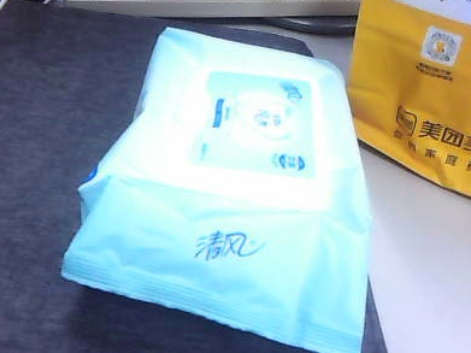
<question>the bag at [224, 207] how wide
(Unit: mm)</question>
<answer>118</answer>
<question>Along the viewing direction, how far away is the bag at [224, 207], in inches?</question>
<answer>8.8</answer>
